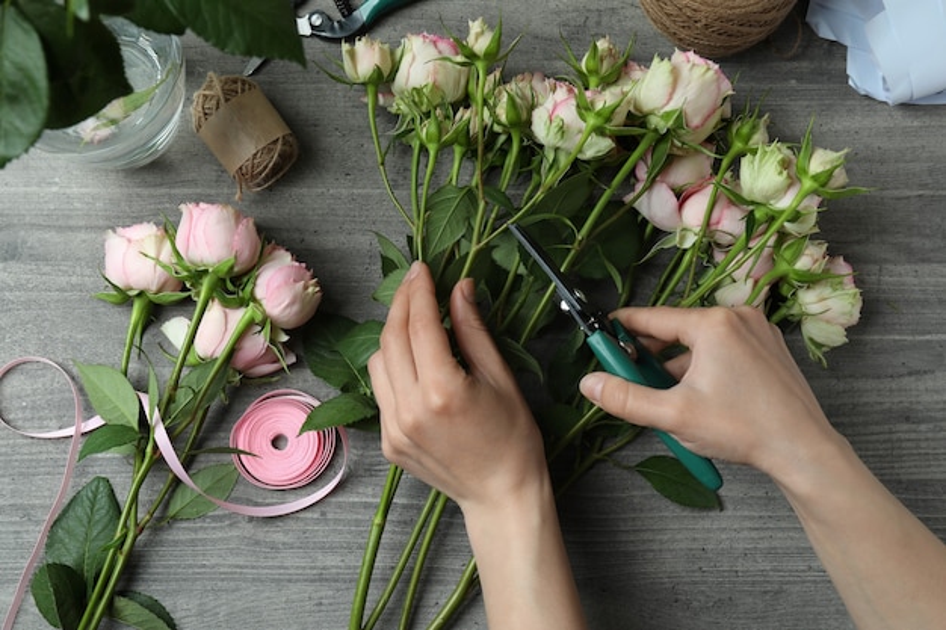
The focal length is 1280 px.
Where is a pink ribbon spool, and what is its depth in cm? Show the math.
Location: (280, 441)
Opposite edges: (244, 413), (321, 473)
Size in the image = √((321 - 244)² + (473 - 413)²) = 98 px
Real size ≈ 6.7 cm
Distance from the camera = focal length · real size / size in the image = 1280 · 6.7 / 98 = 87.5 cm
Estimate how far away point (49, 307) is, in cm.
89.2
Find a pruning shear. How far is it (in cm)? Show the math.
Location: (618, 354)
Opposite edges: (513, 224), (721, 484)
Size in the image = √((721 - 513)² + (484 - 224)²) = 333 px
Real size ≈ 20.6 cm
Distance from the camera = focal length · real size / size in the image = 1280 · 20.6 / 333 = 79.2 cm
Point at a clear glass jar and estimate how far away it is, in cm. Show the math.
Location: (138, 123)
Opposite edges: (89, 165), (177, 38)
Size in the image = √((177 - 89)² + (165 - 38)²) = 155 px
Real size ≈ 10.5 cm
Distance from the camera = focal length · real size / size in the image = 1280 · 10.5 / 155 = 86.7 cm
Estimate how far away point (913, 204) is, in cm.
93.9
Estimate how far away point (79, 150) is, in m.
0.863
